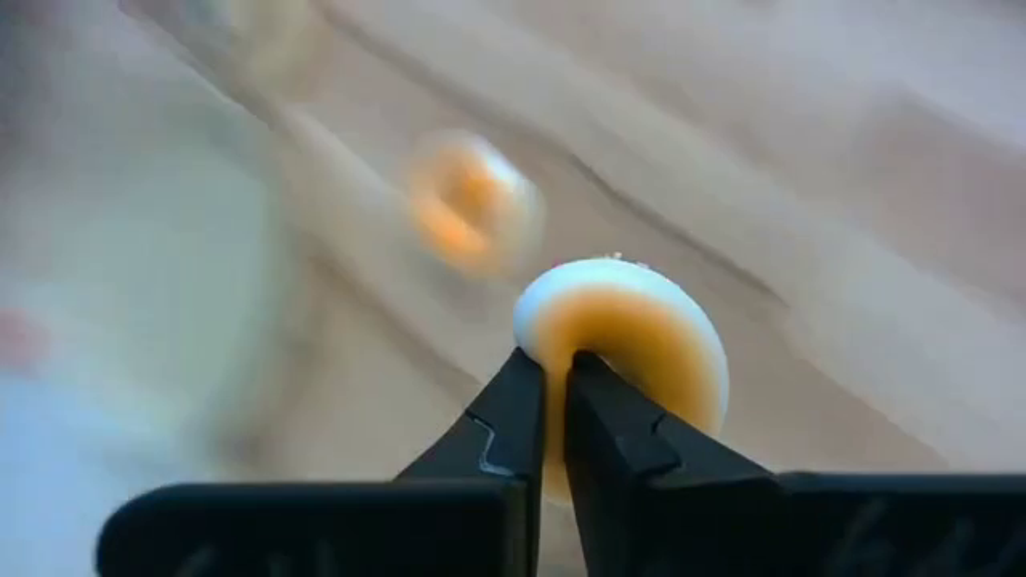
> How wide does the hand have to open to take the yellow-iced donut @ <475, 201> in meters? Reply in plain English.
Around 0.047 m across.
